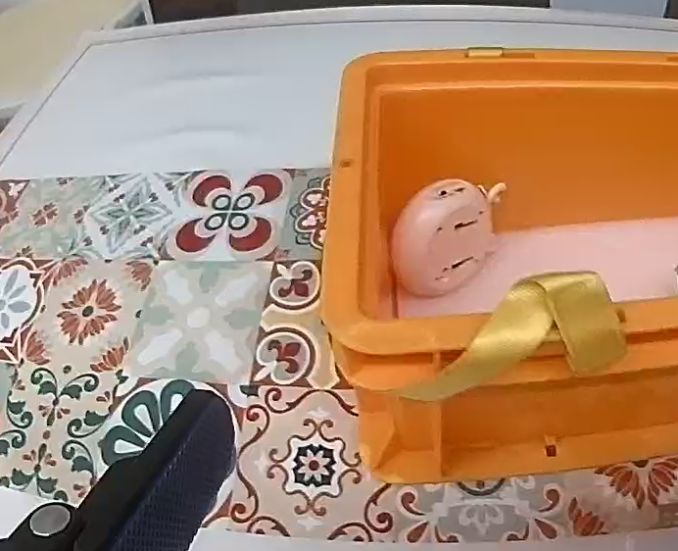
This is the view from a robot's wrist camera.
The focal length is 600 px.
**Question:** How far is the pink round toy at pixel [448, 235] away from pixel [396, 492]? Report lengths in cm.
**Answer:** 14.6 cm

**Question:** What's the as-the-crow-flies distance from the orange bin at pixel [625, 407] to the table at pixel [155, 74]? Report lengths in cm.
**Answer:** 57.7 cm

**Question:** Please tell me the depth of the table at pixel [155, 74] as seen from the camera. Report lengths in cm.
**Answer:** 62.8 cm

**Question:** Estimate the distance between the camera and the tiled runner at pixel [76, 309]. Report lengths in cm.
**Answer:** 42.2 cm

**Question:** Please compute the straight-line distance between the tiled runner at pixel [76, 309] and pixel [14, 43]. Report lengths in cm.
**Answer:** 130.8 cm

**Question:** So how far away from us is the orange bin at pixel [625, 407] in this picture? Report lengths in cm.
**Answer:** 27.1 cm

